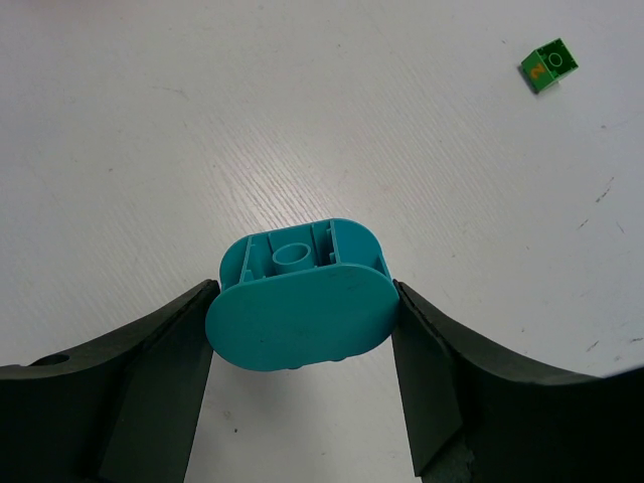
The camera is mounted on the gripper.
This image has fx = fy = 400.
Question: When you look at this photo, can you tell me which of the two, point x=518, y=267 or point x=626, y=434, is positioned farther away from the camera that took it?
A) point x=626, y=434
B) point x=518, y=267
Answer: B) point x=518, y=267

Question: Measure the straight-line distance from point x=246, y=407 to point x=269, y=430.
A) 1.1 cm
B) 2.2 cm
Answer: B) 2.2 cm

Question: In this picture, how far from the camera is point x=269, y=430?
A) 26.7 cm
B) 15.0 cm
Answer: A) 26.7 cm

Question: Which object, point x=246, y=407 or point x=315, y=156, has more distance to the camera?
A) point x=246, y=407
B) point x=315, y=156
Answer: B) point x=315, y=156

Question: What depth would a depth sensor at the camera report for point x=168, y=191?
A) 116.4 cm
B) 235.6 cm
C) 28.4 cm
D) 57.5 cm
Answer: C) 28.4 cm

Question: From where this photo was taken, how far away is point x=43, y=343?
A) 25.3 cm
B) 55.0 cm
Answer: A) 25.3 cm

Question: how far point x=626, y=434 from point x=43, y=343
A) 30.3 cm
B) 21.4 cm
C) 43.1 cm
Answer: A) 30.3 cm

